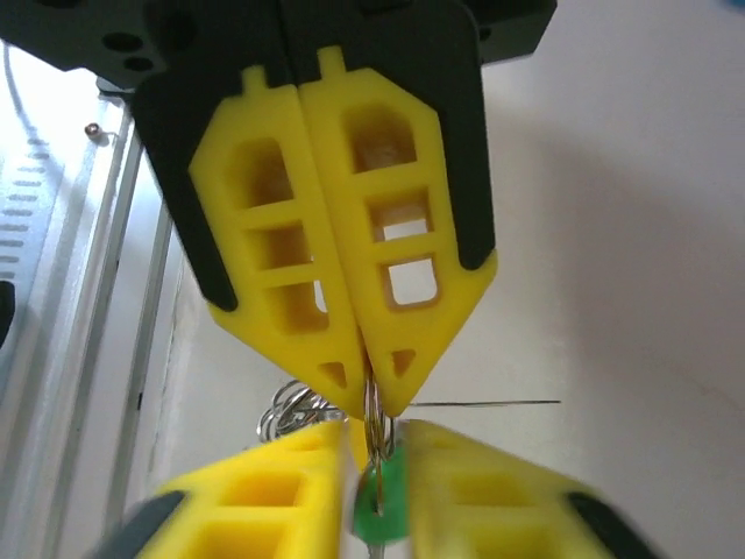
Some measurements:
End effector frame, image vertical: up or down toward the green-headed key located at (380, 507)?
down

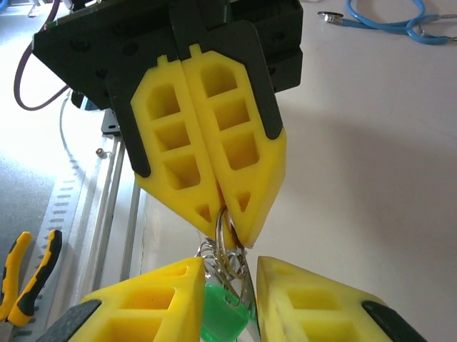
End effector frame, image vertical: up or down toward the green key located at (223, 317)?
down

